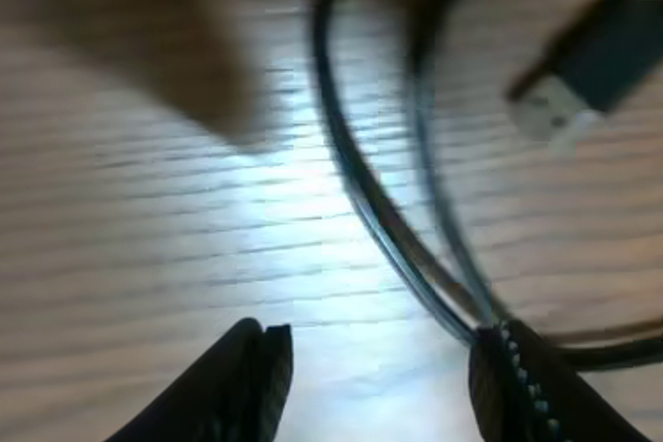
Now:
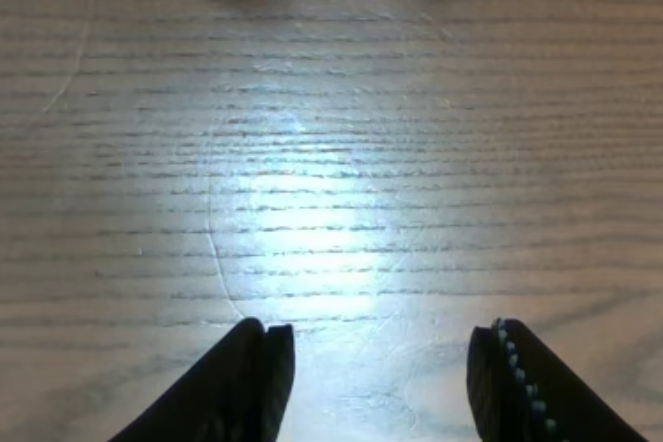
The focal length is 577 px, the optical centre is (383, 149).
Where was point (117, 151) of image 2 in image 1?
out of view
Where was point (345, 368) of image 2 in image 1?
hidden
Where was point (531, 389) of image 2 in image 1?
on the gripper
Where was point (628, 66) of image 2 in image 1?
[521, 12]
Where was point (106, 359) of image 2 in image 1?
out of view
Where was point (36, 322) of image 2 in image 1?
out of view
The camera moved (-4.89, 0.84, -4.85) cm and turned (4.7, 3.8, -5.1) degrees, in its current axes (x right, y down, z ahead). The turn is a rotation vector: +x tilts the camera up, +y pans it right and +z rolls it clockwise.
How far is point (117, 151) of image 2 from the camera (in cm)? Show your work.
Same point in image 1: out of view, so can't triangulate
Depth by eye ≈ 14.7 cm
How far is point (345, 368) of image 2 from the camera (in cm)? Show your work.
Same point in image 1: hidden, so can't triangulate
Depth by eye ≈ 19.7 cm
